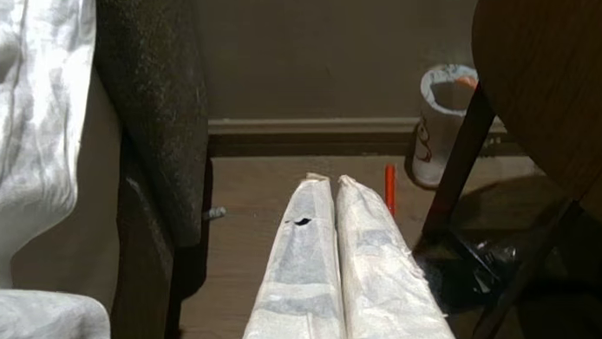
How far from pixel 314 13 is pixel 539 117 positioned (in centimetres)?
44.6

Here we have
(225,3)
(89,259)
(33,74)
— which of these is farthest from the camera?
(225,3)

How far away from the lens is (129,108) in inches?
19.42

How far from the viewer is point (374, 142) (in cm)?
95.9

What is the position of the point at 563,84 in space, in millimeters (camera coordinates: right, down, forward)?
(154, -49, 341)

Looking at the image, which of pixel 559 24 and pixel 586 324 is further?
pixel 586 324

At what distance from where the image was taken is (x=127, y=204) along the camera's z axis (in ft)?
1.693

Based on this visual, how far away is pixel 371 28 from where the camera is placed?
30.70 inches

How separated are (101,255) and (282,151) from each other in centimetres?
55.9

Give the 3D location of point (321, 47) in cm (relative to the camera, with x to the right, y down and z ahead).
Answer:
(2.9, -16.8, 80.6)

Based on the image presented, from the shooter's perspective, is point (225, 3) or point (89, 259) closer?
point (89, 259)

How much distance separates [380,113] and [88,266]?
24.10 inches

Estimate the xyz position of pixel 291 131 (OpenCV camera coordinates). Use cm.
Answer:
(-1.5, -6.0, 93.0)

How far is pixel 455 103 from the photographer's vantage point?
809 millimetres

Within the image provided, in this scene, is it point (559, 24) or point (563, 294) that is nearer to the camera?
point (559, 24)

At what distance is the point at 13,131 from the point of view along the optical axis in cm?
25.7

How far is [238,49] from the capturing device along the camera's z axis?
2.643 feet

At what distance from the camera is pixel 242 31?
780mm

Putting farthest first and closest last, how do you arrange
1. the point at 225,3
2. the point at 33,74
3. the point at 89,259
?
the point at 225,3
the point at 89,259
the point at 33,74

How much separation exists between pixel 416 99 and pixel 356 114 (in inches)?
3.74

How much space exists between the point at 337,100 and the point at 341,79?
0.044 metres

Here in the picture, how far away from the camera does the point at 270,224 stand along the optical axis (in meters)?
0.891

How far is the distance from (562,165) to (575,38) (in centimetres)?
8.3
